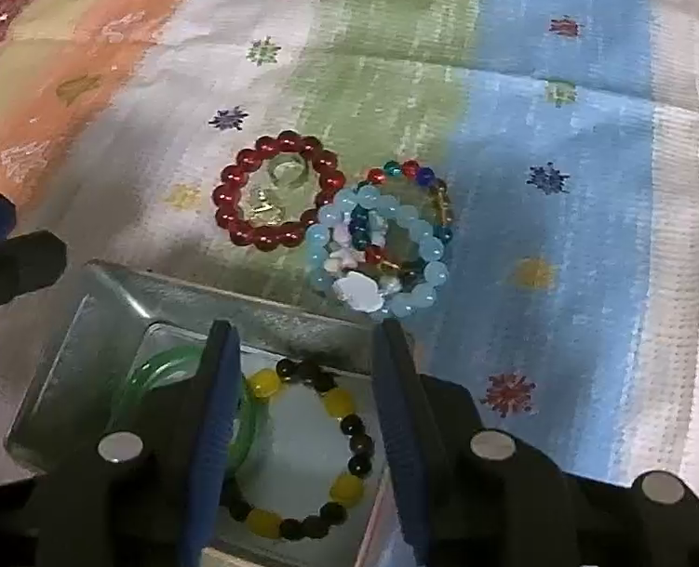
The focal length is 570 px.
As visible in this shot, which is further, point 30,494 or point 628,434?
point 628,434

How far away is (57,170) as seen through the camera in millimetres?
329

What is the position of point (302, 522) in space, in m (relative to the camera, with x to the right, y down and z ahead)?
(-0.019, 0.104, 0.232)

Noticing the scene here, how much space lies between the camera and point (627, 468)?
221 mm

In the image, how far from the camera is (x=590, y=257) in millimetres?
267

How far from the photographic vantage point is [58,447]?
0.219 metres

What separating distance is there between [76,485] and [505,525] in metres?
0.059

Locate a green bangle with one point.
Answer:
(161, 373)

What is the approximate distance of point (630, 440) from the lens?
22.6 centimetres

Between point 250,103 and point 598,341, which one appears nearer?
point 598,341

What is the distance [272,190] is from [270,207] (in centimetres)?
1.1

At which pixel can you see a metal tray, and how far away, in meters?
[87,308], 0.225 meters

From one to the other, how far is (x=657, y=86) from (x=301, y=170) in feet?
0.736

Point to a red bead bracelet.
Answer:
(277, 201)

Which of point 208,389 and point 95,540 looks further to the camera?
point 208,389

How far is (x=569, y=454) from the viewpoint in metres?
0.228

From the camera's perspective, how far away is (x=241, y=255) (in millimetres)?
298

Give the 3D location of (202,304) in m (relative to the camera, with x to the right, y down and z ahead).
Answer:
(-0.059, 0.009, 0.225)

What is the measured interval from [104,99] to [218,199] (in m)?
0.130

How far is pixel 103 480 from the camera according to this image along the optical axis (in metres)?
0.074
